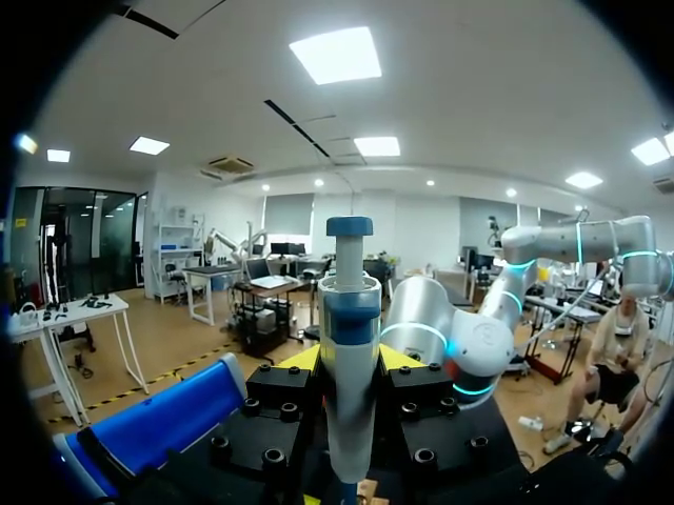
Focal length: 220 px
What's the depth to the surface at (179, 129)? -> About 1.90 m.
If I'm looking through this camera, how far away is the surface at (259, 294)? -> About 1.85 m.
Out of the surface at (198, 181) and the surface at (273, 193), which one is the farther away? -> The surface at (273, 193).
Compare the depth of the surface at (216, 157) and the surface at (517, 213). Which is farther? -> The surface at (517, 213).
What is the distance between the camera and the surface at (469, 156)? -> About 2.75 m.
